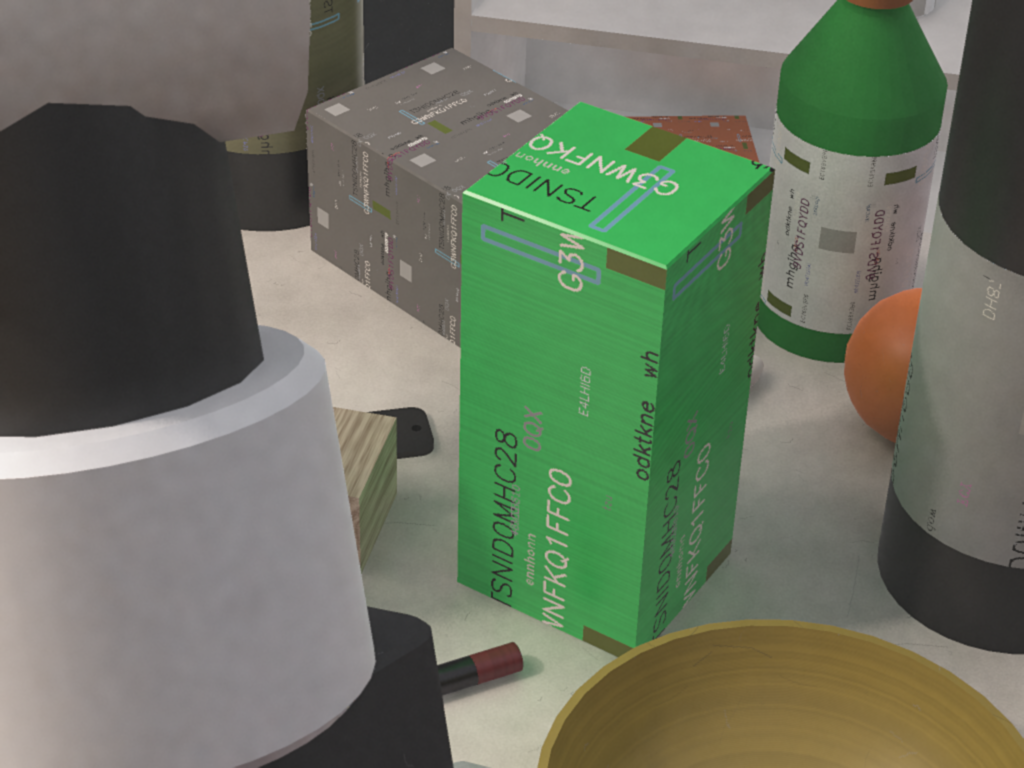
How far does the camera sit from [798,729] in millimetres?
698

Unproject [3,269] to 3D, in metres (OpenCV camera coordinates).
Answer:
(-0.074, -0.017, 0.314)

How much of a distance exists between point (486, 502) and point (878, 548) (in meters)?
0.15

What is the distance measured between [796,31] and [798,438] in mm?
1370

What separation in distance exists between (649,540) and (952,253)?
0.14 metres

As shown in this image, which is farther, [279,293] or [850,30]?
[279,293]

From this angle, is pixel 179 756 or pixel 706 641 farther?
pixel 706 641

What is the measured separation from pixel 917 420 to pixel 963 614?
2.88 inches

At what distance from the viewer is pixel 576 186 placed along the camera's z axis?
2.223 ft

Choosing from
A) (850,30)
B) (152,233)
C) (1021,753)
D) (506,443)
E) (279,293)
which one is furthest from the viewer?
(279,293)

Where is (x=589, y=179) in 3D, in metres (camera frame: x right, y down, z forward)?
(0.025, -0.065, 0.681)

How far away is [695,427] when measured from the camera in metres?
0.71

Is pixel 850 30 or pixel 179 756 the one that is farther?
pixel 850 30

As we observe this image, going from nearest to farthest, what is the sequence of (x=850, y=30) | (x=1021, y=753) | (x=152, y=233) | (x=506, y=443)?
(x=152, y=233)
(x=1021, y=753)
(x=506, y=443)
(x=850, y=30)

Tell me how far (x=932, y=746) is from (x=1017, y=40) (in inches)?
8.75

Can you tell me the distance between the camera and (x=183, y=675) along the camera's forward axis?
324mm

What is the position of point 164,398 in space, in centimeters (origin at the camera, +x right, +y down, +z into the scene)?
(-5.2, 0.2, 32.4)

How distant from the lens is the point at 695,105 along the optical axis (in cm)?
251.9

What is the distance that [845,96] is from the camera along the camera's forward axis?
818 millimetres

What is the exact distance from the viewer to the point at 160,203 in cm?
31.9

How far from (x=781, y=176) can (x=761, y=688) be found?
24.1 centimetres

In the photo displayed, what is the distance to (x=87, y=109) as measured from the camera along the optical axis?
310mm

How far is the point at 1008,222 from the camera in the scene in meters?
0.66
